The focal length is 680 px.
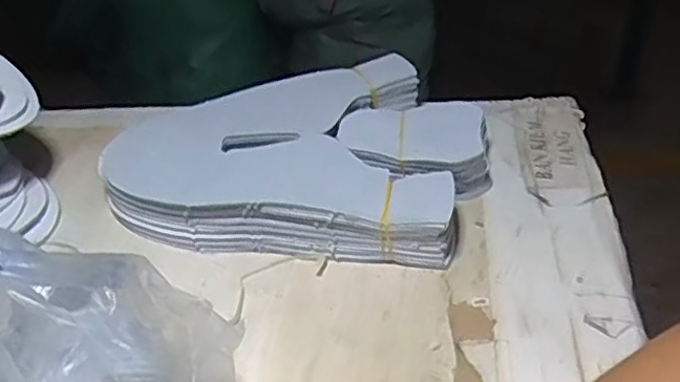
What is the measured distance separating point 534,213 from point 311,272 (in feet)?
0.562

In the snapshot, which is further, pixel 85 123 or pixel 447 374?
pixel 85 123

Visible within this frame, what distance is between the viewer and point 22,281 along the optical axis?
0.298 metres

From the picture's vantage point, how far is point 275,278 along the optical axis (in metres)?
0.472

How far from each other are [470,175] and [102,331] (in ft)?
0.982

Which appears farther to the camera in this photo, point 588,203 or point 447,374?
point 588,203

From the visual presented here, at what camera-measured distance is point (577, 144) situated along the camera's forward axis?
0.567 metres

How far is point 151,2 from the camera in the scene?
1867 mm

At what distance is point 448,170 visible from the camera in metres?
0.484

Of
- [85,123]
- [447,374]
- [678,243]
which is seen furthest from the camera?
[678,243]

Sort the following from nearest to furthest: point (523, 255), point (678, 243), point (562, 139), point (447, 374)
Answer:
point (447, 374), point (523, 255), point (562, 139), point (678, 243)

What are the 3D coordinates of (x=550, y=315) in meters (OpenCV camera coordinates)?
(0.129, 0.076, 0.418)

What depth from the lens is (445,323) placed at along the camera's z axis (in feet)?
1.409

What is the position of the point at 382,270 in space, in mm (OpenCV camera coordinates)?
(29, 55, 472)

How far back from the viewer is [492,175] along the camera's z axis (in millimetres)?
543

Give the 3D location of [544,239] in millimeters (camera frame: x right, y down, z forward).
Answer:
(143, 34, 476)

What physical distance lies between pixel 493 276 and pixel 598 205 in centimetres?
11.5

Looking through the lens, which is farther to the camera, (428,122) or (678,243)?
(678,243)

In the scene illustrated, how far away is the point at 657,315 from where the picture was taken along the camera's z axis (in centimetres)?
146.8

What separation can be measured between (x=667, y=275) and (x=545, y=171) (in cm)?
112.7

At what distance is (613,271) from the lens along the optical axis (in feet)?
1.477

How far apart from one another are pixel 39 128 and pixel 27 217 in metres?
0.169

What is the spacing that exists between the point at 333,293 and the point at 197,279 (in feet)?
0.323
